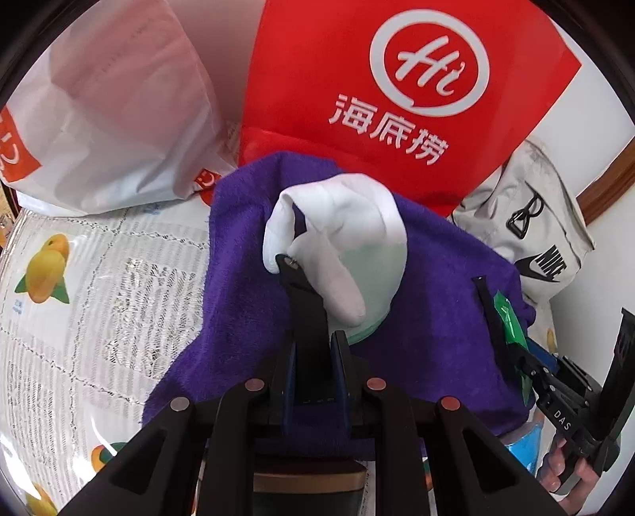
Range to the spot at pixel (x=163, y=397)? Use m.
Roughly 0.09 m
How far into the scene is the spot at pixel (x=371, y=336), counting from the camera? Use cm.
Roughly 18 cm
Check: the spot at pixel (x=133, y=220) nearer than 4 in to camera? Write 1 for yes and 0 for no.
0
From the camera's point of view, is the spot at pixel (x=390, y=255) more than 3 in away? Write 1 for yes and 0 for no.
1
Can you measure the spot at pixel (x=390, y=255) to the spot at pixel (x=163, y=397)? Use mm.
Roughly 156 mm
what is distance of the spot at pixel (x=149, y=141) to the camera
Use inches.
Roughly 4 in
